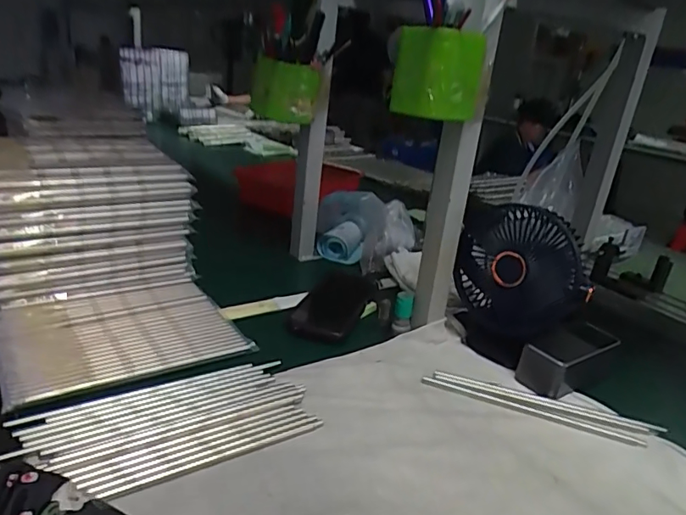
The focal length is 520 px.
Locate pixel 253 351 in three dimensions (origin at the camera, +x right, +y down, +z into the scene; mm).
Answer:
(-103, 108, 594)

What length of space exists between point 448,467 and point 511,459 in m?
0.07

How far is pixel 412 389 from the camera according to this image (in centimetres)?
57.4

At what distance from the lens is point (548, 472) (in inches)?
18.50

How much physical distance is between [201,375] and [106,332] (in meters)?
0.13

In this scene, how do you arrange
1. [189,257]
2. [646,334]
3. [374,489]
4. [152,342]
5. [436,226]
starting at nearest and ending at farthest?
[374,489], [152,342], [436,226], [189,257], [646,334]

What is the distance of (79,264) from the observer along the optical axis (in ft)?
2.09

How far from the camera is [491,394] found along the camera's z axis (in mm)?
582

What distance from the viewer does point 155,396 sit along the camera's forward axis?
1.654 feet

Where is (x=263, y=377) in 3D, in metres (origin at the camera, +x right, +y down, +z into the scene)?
(-0.086, 0.129, 0.560)

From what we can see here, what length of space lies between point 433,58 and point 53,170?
1.501 feet

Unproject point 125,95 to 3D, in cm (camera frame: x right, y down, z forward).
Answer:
(-100.8, -75.2, 241.8)

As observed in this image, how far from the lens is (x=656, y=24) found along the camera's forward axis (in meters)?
0.73

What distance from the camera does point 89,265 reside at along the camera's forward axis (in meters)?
0.65

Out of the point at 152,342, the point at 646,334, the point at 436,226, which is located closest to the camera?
the point at 152,342

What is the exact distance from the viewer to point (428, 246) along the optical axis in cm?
65.7

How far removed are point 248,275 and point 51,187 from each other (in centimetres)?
28.2

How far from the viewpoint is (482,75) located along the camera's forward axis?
0.55 metres

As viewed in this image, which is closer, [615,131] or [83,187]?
[83,187]

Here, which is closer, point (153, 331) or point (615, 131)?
point (153, 331)

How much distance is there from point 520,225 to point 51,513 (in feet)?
1.72

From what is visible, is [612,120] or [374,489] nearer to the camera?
[374,489]

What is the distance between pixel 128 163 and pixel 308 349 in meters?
0.35
